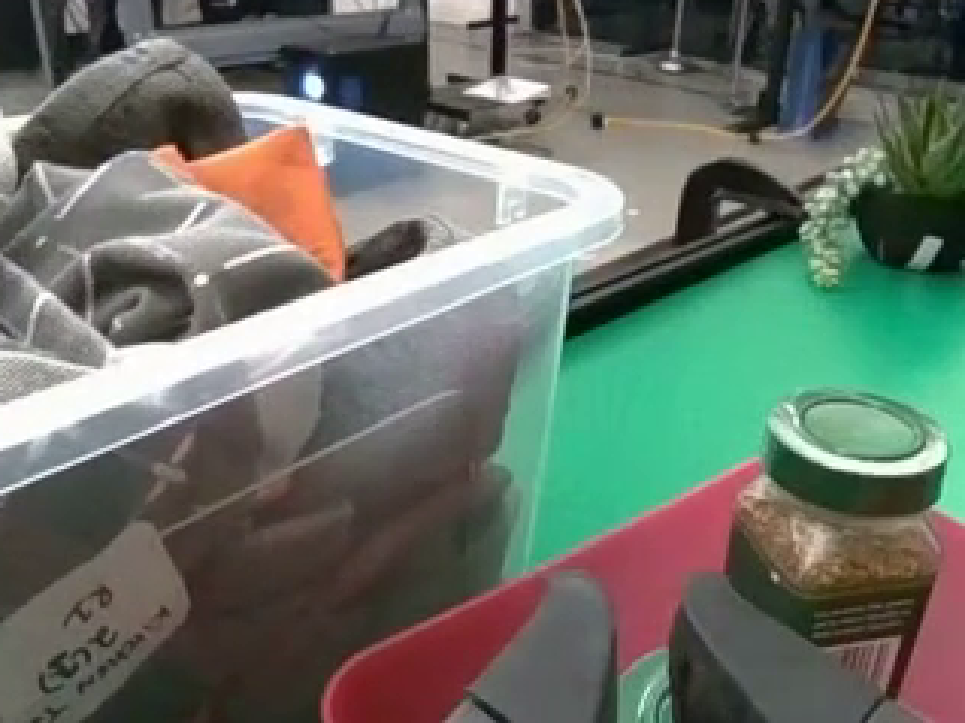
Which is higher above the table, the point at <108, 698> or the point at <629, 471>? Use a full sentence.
The one that's higher is the point at <108, 698>.
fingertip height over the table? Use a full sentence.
The fingertips are 15.0 cm off the table.
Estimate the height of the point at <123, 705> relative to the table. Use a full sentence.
Measured up from the table, the point at <123, 705> is at 7.4 cm.
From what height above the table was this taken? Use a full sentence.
The camera is 22.1 cm above the table.
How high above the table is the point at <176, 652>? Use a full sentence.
The point at <176, 652> is 7.9 cm above the table.
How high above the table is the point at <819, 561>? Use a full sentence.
Relative to the table, the height of the point at <819, 561> is 7.9 cm.
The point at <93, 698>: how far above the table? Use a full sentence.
The point at <93, 698> is 8.1 cm above the table.
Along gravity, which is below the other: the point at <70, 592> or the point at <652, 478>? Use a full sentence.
The one that's lower is the point at <652, 478>.
